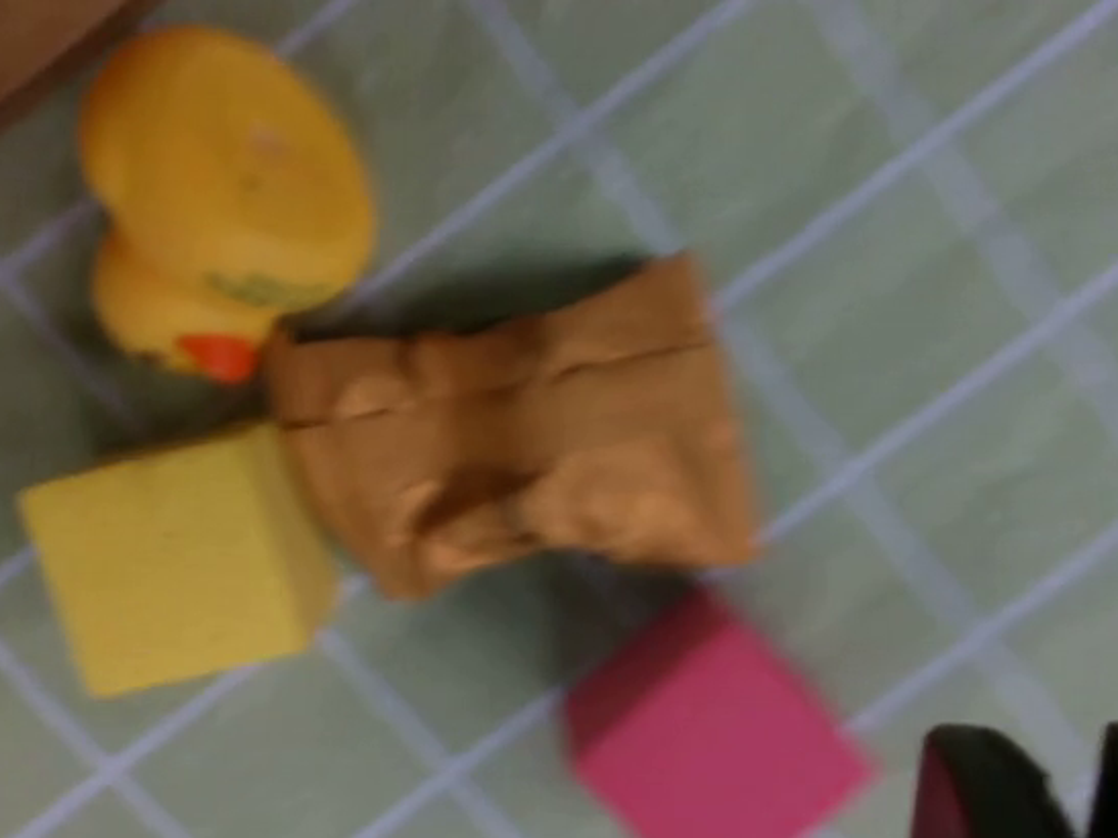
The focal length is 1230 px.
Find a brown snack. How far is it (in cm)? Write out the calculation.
Position in the image: (526, 452)
Endpoints: (300, 490), (732, 405)
Size in pixels = √((732 - 300)² + (490 - 405)²) = 440 px
Real size ≈ 7.7 cm
Distance from the camera = focal length · real size / size in pixels = 1230 · 7.7 / 440 = 21.5 cm
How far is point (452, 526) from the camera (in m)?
0.214
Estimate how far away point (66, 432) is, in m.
0.226
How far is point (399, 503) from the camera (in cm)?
21.7
